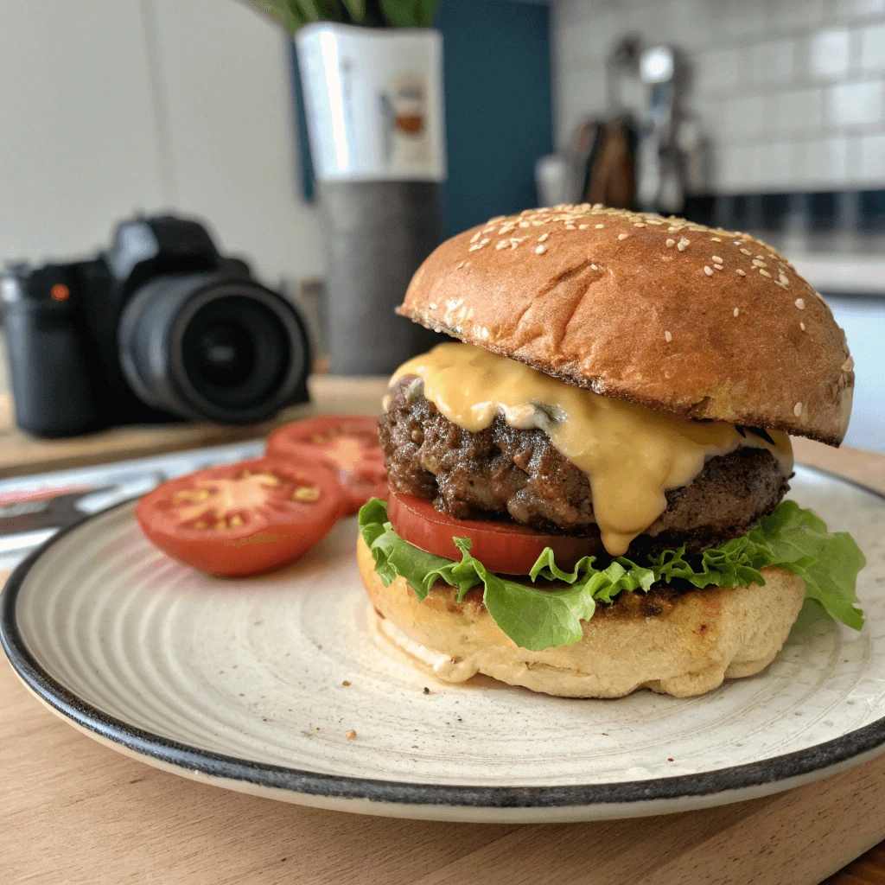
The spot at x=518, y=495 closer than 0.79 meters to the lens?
yes
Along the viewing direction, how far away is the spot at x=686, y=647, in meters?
~0.313 meters
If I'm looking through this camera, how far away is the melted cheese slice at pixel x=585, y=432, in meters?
~0.311 meters
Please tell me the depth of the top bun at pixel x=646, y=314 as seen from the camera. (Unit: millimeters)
~304 millimeters
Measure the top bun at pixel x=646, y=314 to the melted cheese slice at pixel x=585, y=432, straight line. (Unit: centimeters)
~3.2 centimeters
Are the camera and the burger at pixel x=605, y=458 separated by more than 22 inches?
no
